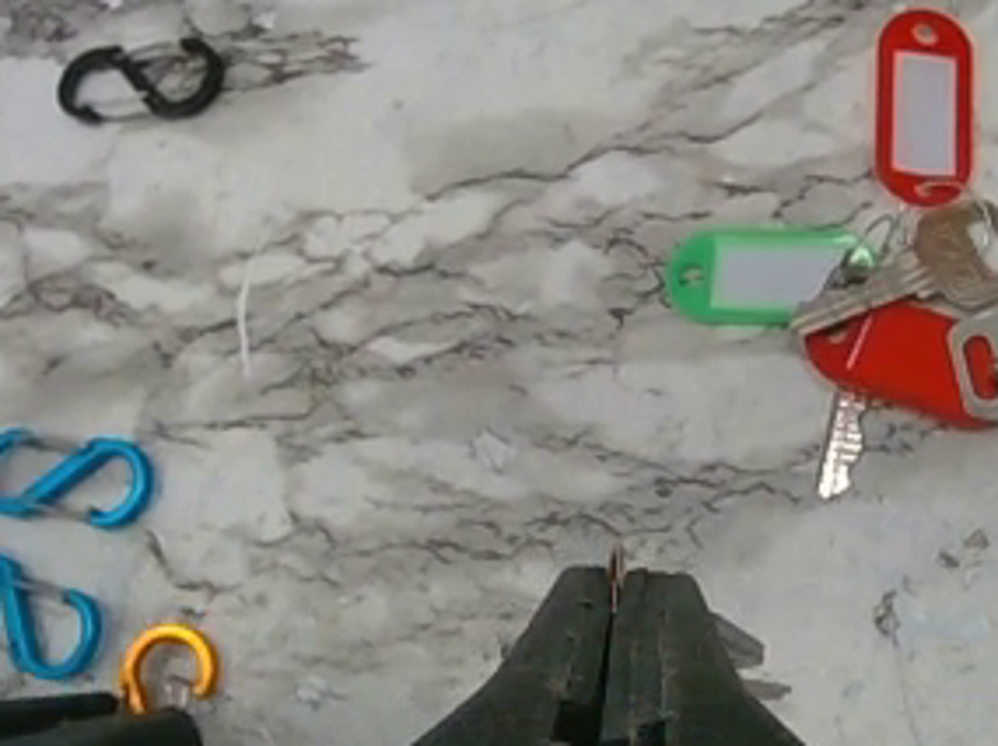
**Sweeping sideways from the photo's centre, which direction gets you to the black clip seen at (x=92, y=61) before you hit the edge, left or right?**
Left.

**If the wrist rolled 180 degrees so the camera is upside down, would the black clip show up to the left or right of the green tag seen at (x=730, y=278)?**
Right.

